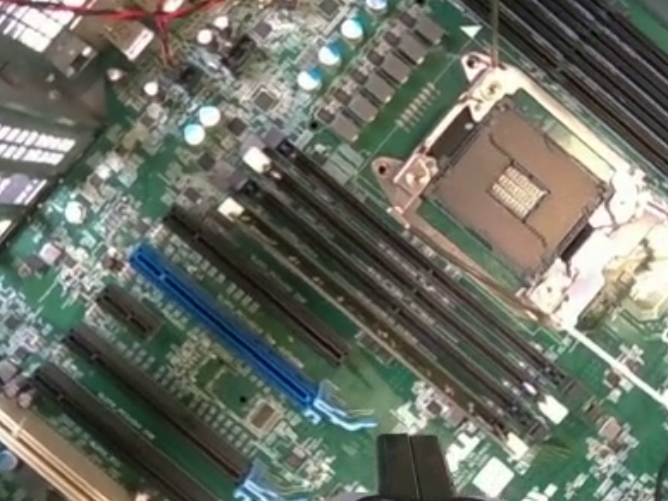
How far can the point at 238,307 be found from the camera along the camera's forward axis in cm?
27.7

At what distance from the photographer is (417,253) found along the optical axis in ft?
0.880

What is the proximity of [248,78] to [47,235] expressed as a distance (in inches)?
4.05

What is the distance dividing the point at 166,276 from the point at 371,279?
3.14 inches

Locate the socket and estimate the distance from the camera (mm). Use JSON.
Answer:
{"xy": [507, 185], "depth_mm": 270}

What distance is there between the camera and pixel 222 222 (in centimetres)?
27.4

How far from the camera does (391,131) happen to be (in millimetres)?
270

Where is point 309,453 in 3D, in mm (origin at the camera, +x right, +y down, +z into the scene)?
(-10, 82, 280)

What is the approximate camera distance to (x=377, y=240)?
0.273m

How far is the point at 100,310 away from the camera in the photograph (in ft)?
0.911

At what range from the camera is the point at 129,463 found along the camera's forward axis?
273 mm

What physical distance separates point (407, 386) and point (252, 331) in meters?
0.066

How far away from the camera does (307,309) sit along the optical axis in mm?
276

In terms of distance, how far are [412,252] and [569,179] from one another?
0.230 feet

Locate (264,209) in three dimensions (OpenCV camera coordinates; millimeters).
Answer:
(-28, -17, 271)
